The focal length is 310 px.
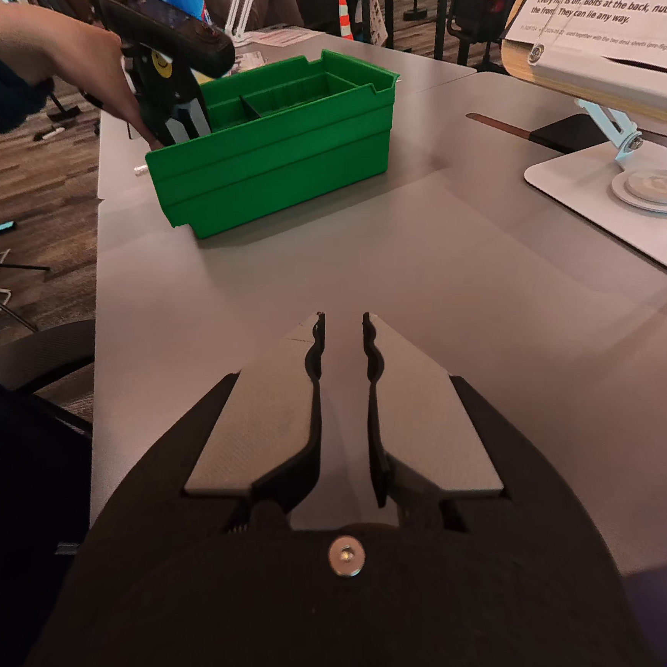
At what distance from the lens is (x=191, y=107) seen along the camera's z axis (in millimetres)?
390

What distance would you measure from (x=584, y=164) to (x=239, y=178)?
1.323ft

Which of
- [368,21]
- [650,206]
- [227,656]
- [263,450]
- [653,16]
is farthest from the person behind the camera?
[368,21]

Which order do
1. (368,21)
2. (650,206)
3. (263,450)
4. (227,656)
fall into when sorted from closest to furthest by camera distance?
(227,656) < (263,450) < (650,206) < (368,21)

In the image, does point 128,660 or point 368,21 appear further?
point 368,21

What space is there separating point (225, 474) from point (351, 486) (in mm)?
140

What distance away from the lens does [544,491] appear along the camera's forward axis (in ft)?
0.20

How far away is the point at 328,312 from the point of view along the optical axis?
28.1 centimetres

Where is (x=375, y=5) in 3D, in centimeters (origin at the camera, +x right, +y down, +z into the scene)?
(44.3, -335.4, 327.9)

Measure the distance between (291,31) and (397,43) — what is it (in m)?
3.84

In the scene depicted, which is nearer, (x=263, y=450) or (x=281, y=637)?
(x=281, y=637)

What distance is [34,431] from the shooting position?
0.962 ft

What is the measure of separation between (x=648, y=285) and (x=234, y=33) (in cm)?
166.5

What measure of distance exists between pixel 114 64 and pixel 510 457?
19.65 inches

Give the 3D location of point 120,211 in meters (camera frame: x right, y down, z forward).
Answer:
(-0.309, -0.176, 0.470)

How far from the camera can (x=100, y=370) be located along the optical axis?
28.0 cm

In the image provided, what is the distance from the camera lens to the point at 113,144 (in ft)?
2.21

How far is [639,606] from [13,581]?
383mm

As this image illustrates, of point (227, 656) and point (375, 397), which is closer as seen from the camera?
point (227, 656)

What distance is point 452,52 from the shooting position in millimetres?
3313

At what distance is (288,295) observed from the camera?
30.3 centimetres

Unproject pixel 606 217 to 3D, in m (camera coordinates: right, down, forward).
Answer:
(0.270, -0.112, 0.295)

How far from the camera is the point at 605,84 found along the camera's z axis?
22.2 centimetres
